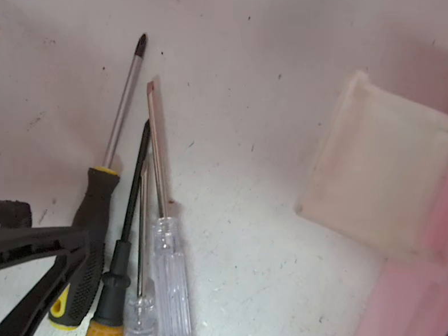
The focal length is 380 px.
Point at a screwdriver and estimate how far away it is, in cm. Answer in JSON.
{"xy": [71, 307], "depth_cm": 20.0}
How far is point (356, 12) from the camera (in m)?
0.20
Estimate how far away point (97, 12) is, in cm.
22.6
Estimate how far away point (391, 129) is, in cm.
13.0
